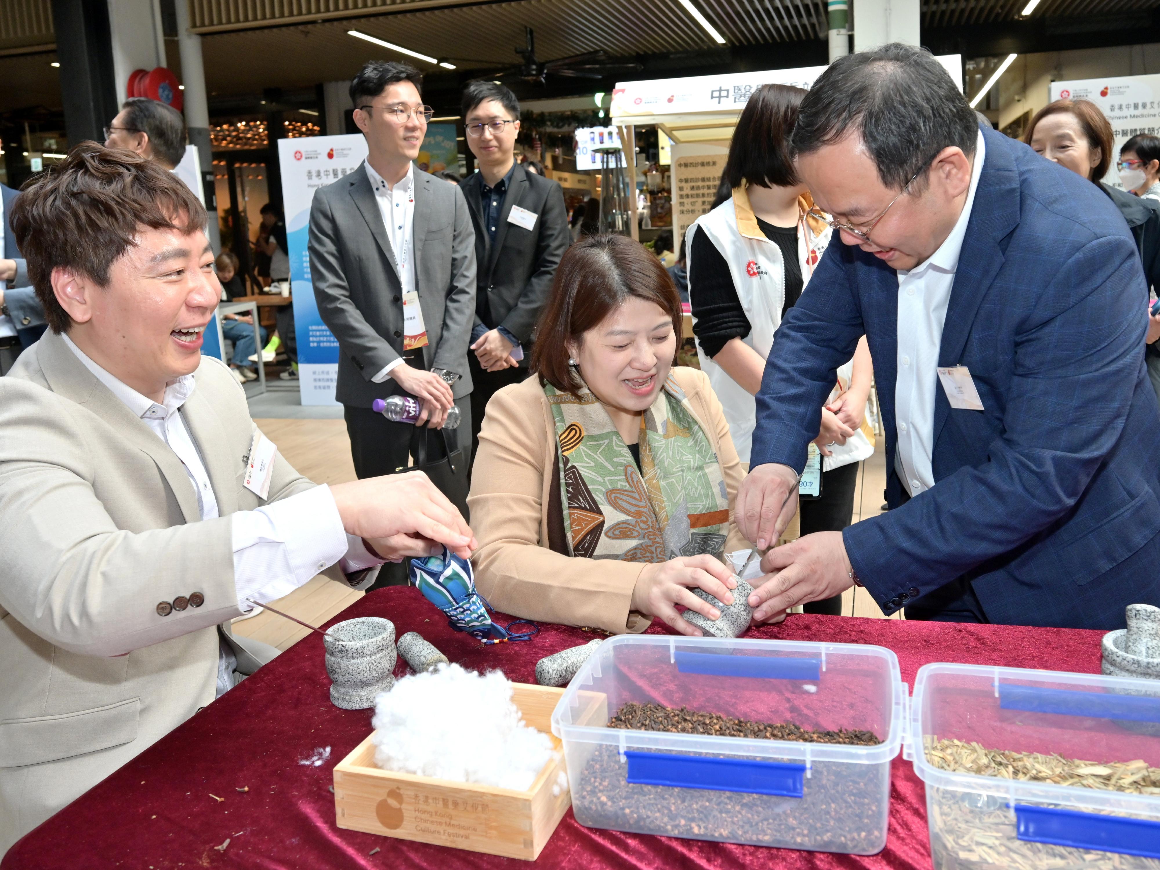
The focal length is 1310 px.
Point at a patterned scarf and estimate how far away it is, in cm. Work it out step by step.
Position in the image: (635, 493)
Edge pixels: (544, 391), (723, 549)
Apparent size = √((723 − 544)² + (549 − 391)²) = 239 px
Real size ≈ 37.5 cm
Depth = focal length × real size / apparent size = 1310 × 37.5 / 239 = 205.5 cm
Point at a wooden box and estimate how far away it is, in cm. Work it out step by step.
Position in the image: (457, 799)
Edge pixels: (334, 809), (566, 788)
Apparent size = √((566 − 334)² + (809 − 788)²) = 233 px
Real size ≈ 23.0 cm
Depth = focal length × real size / apparent size = 1310 × 23.0 / 233 = 129.3 cm
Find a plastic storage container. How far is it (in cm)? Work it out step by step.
Position in the image: (737, 765)
Edge pixels: (552, 730), (897, 751)
Apparent size = √((897 − 552)² + (751 − 730)²) = 346 px
Real size ≈ 34.3 cm
Depth = focal length × real size / apparent size = 1310 × 34.3 / 346 = 129.9 cm
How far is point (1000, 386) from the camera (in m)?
1.75
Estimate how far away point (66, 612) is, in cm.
143.2
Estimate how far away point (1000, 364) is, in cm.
173.7
